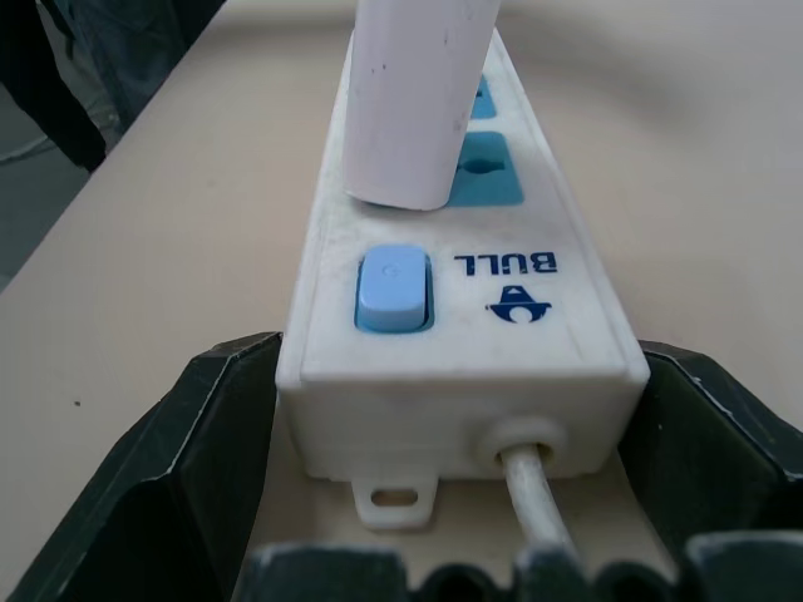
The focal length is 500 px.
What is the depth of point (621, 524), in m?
0.089
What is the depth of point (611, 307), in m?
0.078
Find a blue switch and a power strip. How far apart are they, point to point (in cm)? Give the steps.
Blue switch: pixel (392, 289), depth ≈ 7.8 cm
Power strip: pixel (515, 351), depth ≈ 7.3 cm
Offset across the image ≈ 2.0 cm
Depth offset = 7.8 − 7.3 = 0.5 cm
Distance = √(offset across the image² + depth offset²) = √(2.0² + 0.5²) = 2.1 cm
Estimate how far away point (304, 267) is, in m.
0.089
